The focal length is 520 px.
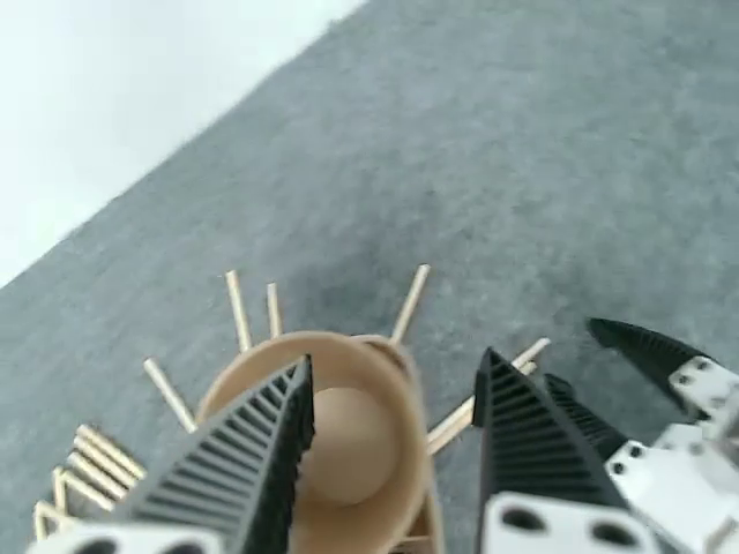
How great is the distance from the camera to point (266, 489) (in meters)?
0.09

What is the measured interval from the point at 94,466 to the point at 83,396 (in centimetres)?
4.6

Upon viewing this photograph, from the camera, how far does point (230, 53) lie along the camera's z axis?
1.396 feet

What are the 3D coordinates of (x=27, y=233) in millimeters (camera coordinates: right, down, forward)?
(-251, -28, 402)

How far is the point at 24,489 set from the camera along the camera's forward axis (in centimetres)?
33.3

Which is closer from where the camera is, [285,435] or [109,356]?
[285,435]

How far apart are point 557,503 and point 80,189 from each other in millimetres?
432

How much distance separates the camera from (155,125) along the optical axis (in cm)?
42.7

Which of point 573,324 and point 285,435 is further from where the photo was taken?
point 573,324

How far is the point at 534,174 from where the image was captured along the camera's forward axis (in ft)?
1.27

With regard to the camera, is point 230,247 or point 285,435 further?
point 230,247

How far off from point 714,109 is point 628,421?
254 mm

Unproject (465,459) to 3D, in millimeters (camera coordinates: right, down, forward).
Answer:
(66, 114, 319)

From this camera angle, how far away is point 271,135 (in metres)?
0.42

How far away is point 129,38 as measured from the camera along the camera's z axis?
0.37 meters

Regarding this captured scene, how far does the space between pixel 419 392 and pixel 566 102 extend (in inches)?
9.99

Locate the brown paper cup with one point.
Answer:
(348, 443)

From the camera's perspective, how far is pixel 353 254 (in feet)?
1.23
